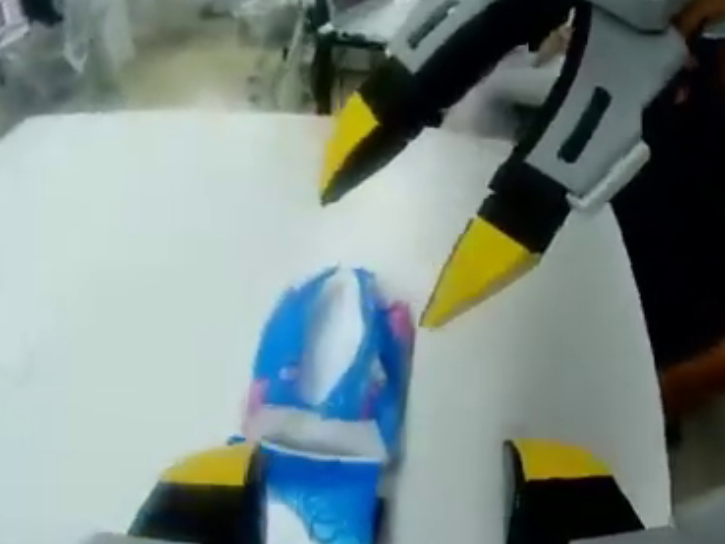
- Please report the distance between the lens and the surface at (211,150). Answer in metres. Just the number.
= 0.528
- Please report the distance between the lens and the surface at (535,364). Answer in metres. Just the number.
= 0.309
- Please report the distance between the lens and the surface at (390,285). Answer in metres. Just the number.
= 0.367
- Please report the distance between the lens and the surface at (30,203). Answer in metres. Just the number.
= 0.466
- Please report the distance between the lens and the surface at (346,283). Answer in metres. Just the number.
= 0.292
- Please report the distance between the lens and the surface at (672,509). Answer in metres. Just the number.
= 0.219
